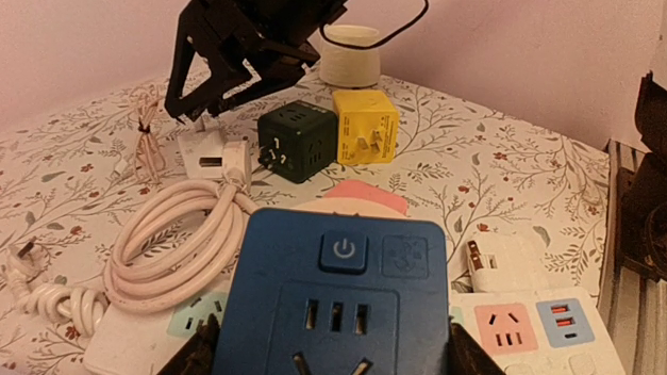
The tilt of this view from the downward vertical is 54°.
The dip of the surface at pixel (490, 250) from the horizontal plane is 1°.
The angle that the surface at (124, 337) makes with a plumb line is 89°.
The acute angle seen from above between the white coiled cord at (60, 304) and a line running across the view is 17°.
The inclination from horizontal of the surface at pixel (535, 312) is 1°.
